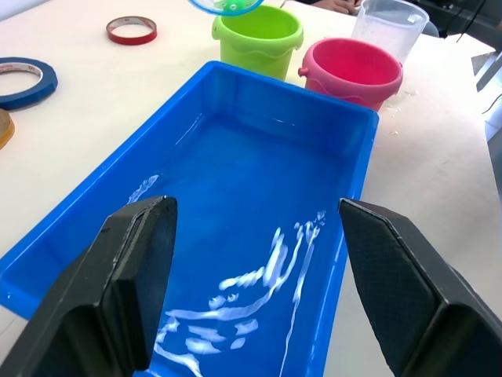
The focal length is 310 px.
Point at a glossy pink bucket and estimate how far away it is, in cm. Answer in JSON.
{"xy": [353, 71], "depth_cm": 40.7}
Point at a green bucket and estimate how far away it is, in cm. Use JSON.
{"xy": [259, 39], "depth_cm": 34.0}
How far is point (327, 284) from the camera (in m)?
0.173
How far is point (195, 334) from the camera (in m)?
0.203
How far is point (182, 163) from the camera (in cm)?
29.9
